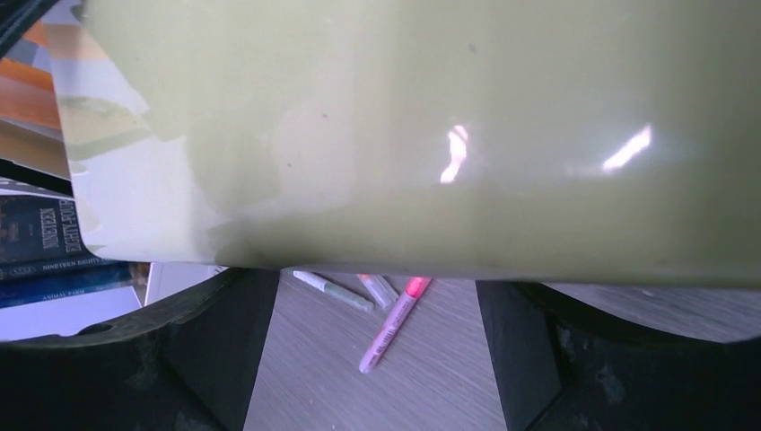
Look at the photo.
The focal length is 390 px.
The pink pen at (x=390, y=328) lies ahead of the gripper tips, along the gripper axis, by 3.3 centimeters.
